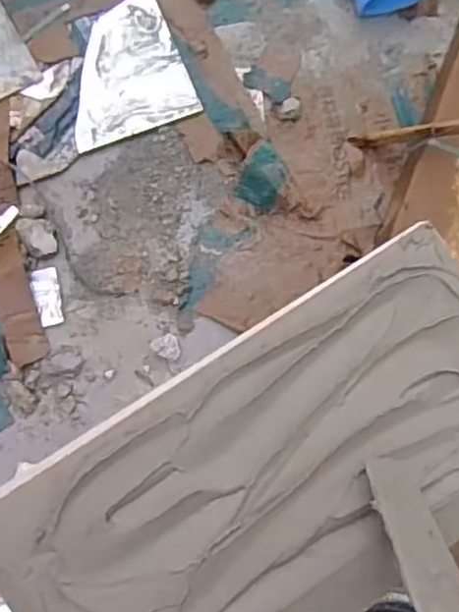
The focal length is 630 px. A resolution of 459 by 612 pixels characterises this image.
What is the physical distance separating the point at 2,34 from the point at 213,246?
585 millimetres

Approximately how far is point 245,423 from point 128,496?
142 millimetres

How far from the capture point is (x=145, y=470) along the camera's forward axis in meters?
0.635

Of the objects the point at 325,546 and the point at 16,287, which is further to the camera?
the point at 16,287

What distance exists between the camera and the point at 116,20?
1.228 metres

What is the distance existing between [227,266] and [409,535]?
654mm

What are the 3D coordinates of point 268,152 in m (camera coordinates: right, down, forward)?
(0.072, -0.283, 1.171)

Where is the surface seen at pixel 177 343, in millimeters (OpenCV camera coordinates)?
(-92, 66, 1100)

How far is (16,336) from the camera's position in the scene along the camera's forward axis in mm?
1108

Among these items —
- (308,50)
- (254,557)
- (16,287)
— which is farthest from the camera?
(308,50)

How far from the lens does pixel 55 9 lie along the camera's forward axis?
4.078ft

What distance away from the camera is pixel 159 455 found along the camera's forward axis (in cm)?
63.9

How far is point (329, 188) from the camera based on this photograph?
1198mm

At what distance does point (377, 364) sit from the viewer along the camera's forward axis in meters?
0.688

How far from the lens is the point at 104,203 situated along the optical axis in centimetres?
117.6

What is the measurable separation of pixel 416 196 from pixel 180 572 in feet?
2.631

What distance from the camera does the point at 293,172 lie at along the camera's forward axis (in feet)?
3.935

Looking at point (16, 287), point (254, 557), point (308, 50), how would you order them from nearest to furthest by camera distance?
point (254, 557)
point (16, 287)
point (308, 50)

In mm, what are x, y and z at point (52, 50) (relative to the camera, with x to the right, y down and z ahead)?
(-341, -492, 1219)

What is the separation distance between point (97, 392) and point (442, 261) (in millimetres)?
642

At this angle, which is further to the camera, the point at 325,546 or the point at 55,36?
the point at 55,36

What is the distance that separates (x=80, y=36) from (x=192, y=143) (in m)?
0.308

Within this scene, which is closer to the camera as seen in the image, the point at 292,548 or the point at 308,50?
the point at 292,548
